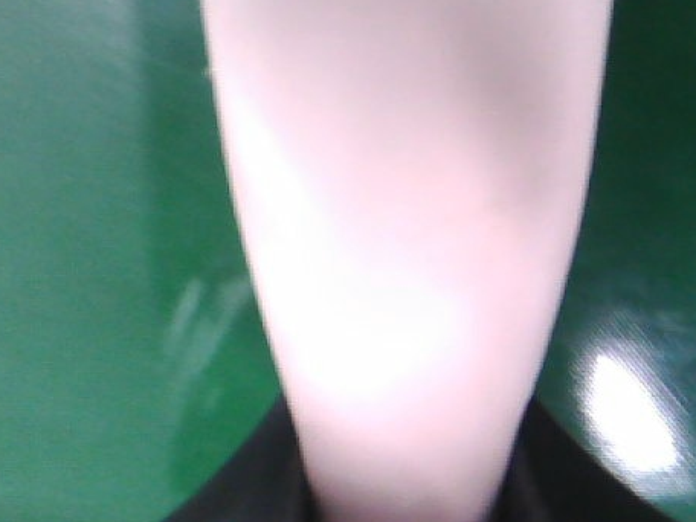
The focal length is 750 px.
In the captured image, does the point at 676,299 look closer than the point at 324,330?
No

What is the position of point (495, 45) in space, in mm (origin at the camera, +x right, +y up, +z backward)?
(15, 22, -76)

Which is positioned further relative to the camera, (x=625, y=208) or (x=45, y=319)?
(x=45, y=319)

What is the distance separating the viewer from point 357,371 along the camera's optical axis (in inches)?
3.42

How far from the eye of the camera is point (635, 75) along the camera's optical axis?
0.460ft

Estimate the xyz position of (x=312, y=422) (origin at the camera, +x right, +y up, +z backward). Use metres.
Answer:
(-0.004, -0.020, -0.096)

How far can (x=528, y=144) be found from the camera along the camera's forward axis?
0.269 ft

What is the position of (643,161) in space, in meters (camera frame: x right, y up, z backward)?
(0.059, 0.020, -0.148)

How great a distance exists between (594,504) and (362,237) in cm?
3.6

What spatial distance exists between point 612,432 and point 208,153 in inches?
4.57

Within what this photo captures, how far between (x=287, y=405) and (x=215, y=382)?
0.309ft

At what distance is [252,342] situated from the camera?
0.185 m

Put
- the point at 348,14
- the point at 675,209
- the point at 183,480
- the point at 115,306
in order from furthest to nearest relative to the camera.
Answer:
the point at 183,480 → the point at 115,306 → the point at 675,209 → the point at 348,14

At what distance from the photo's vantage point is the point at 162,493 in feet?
0.692

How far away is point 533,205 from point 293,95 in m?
0.029

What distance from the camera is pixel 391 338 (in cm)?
8.6

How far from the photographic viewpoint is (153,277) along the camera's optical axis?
17.9 centimetres

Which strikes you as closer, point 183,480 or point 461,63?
point 461,63

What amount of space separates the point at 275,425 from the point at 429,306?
0.088 ft

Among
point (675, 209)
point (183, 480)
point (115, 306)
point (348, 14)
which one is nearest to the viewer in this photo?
point (348, 14)

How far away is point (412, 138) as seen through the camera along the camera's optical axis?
0.079 m

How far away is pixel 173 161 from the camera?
0.542 ft

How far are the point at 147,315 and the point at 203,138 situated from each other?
1.90 inches
